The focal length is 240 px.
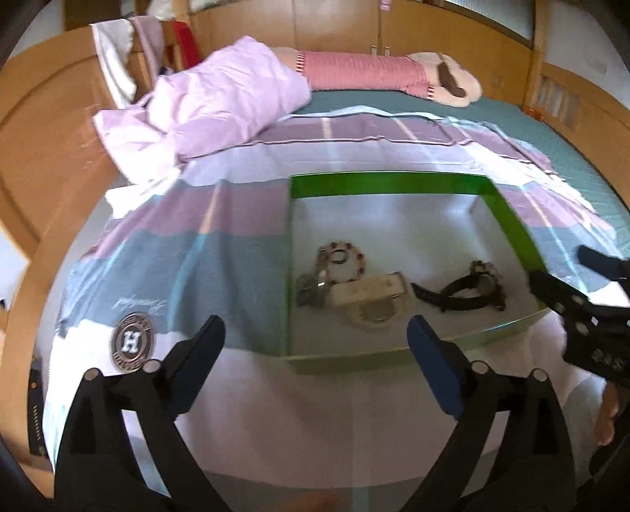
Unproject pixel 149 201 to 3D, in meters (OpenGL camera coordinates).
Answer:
(-0.283, 0.085, -0.336)

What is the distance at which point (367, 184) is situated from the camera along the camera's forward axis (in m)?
0.279

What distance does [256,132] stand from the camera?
49.9 centimetres

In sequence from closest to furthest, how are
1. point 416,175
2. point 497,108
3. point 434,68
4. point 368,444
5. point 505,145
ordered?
point 368,444
point 416,175
point 505,145
point 434,68
point 497,108

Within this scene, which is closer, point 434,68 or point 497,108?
point 434,68

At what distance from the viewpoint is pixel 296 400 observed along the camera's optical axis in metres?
0.185

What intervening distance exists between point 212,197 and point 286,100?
342 mm

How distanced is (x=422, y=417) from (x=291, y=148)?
487 millimetres

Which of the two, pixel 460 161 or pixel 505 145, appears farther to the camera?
pixel 505 145

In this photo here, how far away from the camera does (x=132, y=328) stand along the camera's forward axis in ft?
0.741

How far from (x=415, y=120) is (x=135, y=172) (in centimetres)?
67.4

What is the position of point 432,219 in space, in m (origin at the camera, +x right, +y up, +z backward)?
(0.165, 0.044, -0.312)

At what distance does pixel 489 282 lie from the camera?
0.219m

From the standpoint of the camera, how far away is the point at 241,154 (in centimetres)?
45.5

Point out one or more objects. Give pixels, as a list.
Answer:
- small dark ring [338,257]

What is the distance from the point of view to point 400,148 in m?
0.448

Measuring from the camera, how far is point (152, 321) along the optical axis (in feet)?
0.768

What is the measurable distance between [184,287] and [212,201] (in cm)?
16.7
